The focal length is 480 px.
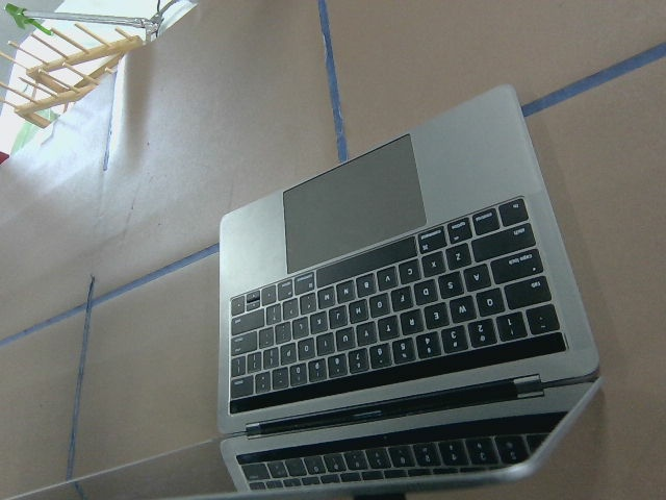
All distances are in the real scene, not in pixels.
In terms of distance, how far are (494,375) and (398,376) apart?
0.07 m

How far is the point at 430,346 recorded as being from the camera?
329mm

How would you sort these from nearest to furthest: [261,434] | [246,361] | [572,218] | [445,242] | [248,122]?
[572,218] → [445,242] → [261,434] → [246,361] → [248,122]

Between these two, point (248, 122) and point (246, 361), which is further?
point (248, 122)

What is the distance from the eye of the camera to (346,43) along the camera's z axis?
487mm

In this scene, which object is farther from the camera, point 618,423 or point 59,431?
point 59,431

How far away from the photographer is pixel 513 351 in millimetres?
297

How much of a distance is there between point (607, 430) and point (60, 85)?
1132 mm

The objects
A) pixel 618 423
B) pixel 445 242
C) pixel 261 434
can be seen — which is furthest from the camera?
pixel 261 434

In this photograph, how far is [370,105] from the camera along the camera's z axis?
1.449 ft

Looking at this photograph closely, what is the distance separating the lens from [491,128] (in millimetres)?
354

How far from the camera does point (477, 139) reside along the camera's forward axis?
358 millimetres

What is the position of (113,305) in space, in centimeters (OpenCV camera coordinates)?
(-26.8, 7.0, 58.4)

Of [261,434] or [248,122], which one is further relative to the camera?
[248,122]

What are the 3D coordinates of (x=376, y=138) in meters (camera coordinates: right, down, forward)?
(0.037, -0.098, 0.426)

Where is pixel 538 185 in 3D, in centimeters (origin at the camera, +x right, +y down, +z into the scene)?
(13.6, -4.2, 32.0)

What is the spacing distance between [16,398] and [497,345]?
657 mm

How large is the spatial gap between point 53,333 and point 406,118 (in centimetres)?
54.8

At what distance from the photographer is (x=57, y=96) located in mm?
1005

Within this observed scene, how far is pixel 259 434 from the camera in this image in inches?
15.39

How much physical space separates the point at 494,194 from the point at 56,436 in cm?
56.3

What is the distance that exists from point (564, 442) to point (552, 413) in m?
0.02

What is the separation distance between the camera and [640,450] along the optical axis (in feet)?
0.83
